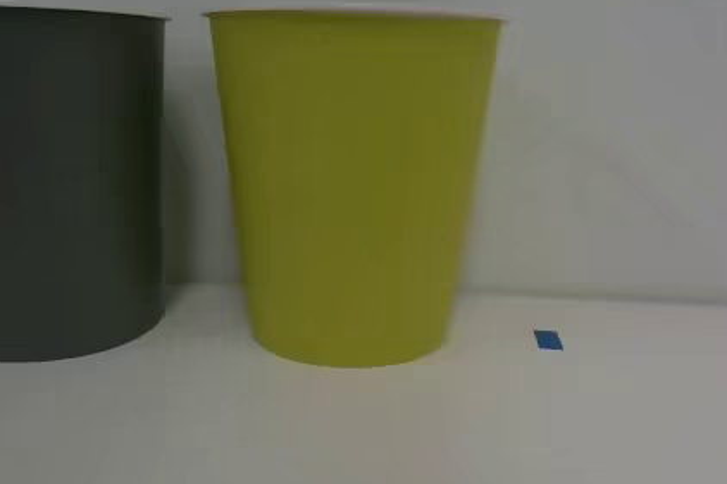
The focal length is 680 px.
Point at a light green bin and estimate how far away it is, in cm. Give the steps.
Pixel: (360, 181)
Edges: (354, 11), (354, 367)
Size in the image = 367 - 11 = 356 px
Physical size ≈ 22.7 cm
Distance = focal length · physical size / size in the image = 680 · 22.7 / 356 = 43.4 cm
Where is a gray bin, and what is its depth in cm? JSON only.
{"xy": [54, 181], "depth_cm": 42.5}
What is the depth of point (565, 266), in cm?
61.8
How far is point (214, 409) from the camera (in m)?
0.418
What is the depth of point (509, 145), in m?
0.573
